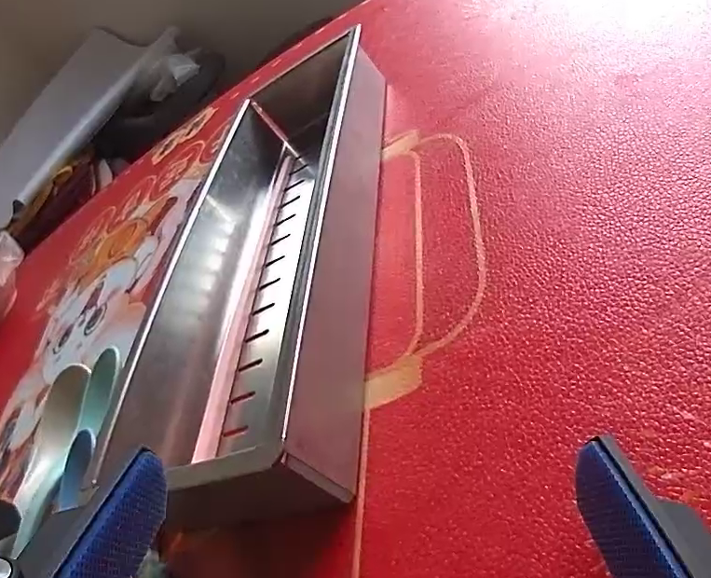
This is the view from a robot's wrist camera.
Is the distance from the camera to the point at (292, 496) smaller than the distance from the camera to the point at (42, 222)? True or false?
true
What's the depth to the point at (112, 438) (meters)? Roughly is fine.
0.19
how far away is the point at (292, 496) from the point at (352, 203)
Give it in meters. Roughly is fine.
0.12
